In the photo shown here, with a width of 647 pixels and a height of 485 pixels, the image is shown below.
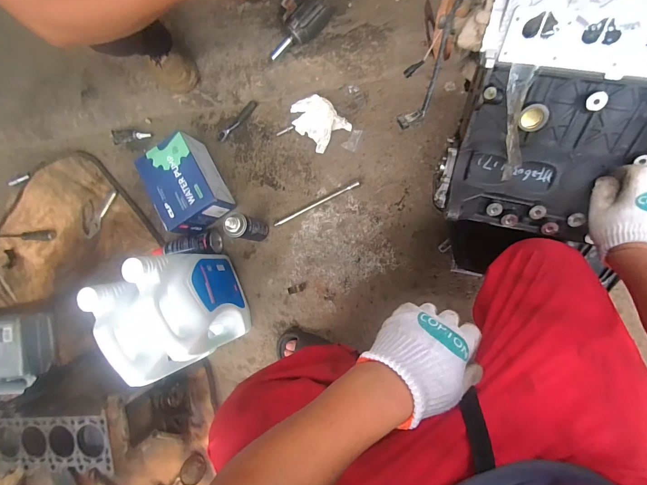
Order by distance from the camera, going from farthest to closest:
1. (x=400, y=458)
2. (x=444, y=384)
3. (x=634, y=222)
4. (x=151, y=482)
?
(x=151, y=482) → (x=634, y=222) → (x=400, y=458) → (x=444, y=384)

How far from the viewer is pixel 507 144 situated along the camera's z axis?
520 mm

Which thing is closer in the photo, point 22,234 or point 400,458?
point 400,458

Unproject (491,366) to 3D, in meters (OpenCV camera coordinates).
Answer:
(0.232, 0.172, 0.439)

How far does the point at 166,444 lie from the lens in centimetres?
92.2

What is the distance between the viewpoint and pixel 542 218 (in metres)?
0.538

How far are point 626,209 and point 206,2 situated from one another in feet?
3.505

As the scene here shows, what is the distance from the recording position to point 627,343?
43.8 centimetres

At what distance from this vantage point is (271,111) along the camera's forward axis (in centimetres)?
87.7

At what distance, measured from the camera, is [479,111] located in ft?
1.744

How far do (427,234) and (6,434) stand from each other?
1100 millimetres

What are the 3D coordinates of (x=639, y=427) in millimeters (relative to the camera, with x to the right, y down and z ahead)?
(394, 231, 395)

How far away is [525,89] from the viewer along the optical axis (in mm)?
475

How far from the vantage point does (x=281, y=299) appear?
0.855 meters

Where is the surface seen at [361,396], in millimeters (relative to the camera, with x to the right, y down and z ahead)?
(33, 135, 278)

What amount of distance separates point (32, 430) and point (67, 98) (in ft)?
2.928

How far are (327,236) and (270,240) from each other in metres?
0.156

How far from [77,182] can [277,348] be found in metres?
0.783

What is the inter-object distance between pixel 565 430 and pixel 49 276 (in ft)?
4.397

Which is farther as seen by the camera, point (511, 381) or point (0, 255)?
point (0, 255)

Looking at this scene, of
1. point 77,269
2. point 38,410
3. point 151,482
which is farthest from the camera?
point 77,269

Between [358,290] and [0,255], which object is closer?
[358,290]

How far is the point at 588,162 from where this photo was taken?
0.521m
